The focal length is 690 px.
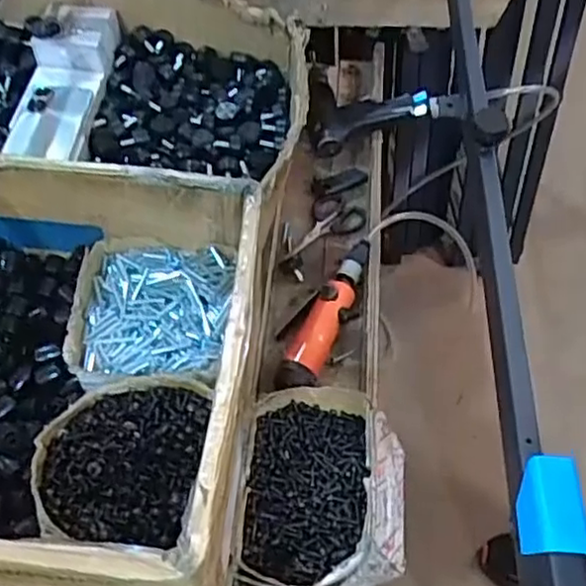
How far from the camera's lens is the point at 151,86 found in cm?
86.8

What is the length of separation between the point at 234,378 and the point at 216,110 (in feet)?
1.48

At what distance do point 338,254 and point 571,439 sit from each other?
112.6 centimetres

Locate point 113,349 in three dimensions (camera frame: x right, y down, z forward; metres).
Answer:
(-0.165, 0.052, 0.632)

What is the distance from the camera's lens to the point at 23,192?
0.64 m

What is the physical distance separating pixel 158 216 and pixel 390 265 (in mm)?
1071

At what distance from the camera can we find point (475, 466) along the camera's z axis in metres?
1.40

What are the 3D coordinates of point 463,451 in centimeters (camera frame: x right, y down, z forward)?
(35.5, 33.0, 141.9)

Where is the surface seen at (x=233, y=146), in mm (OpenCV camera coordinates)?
(-70, -170, 805)

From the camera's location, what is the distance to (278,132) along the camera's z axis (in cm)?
82.5

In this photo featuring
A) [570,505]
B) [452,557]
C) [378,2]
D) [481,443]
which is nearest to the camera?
[570,505]

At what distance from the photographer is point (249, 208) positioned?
593mm

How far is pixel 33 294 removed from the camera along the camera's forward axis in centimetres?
69.6

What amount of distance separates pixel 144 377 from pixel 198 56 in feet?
1.65

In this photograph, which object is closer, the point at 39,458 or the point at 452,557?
the point at 39,458

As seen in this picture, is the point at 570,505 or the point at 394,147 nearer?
the point at 570,505

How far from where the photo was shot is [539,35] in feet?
3.67

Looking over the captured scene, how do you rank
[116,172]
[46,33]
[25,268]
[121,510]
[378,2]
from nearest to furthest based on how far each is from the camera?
[121,510]
[116,172]
[25,268]
[46,33]
[378,2]

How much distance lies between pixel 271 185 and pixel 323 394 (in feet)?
0.69

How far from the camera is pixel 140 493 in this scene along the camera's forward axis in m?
0.55

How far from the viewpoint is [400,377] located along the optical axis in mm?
1485

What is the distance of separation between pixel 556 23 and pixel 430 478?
2.809 feet

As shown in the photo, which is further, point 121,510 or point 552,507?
point 121,510
